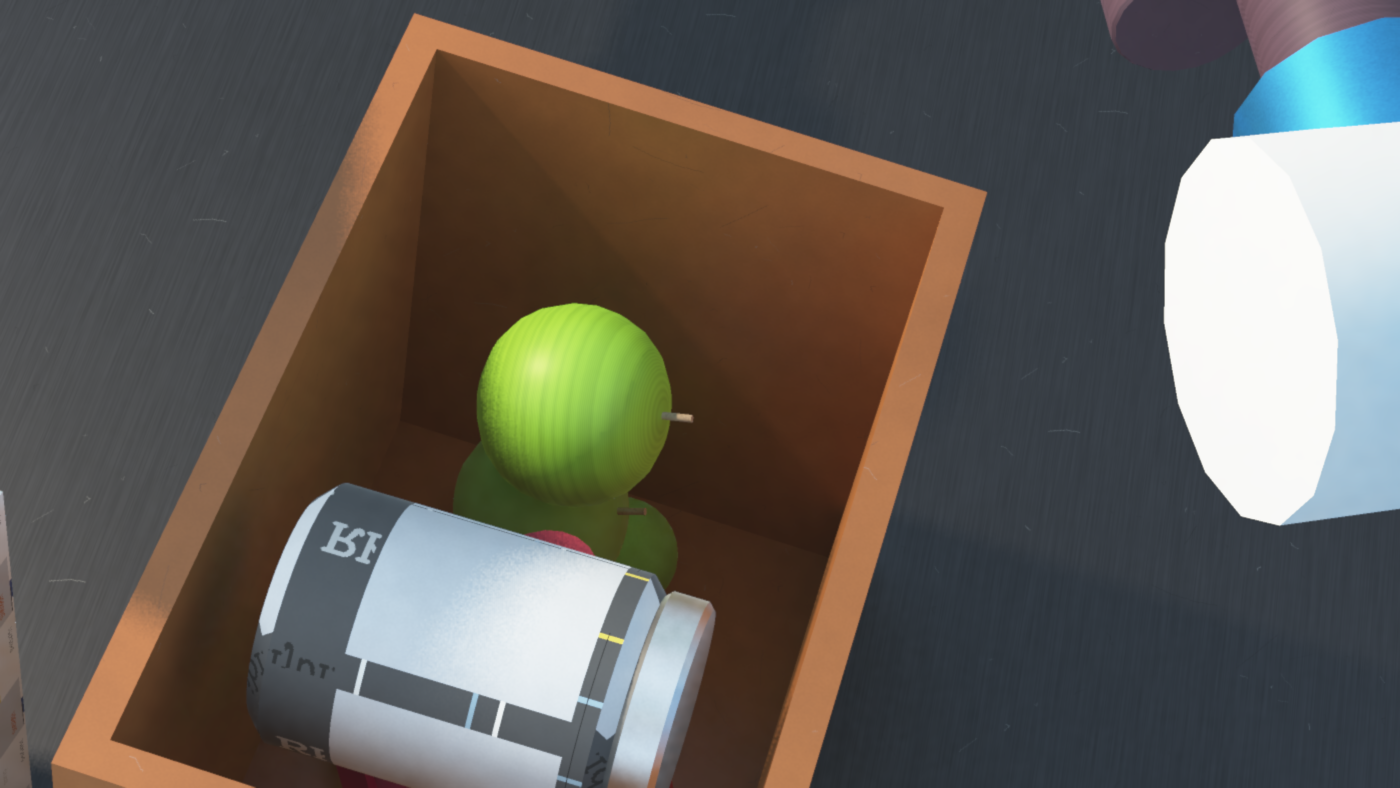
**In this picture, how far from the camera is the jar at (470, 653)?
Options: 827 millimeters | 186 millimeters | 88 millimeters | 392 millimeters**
827 millimeters

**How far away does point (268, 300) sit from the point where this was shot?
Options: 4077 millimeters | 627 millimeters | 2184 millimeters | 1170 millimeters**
1170 millimeters

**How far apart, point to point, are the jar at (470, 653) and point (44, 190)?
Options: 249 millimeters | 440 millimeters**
440 millimeters

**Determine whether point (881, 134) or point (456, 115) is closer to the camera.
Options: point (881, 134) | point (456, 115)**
point (456, 115)

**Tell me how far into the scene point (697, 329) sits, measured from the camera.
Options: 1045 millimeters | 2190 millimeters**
1045 millimeters

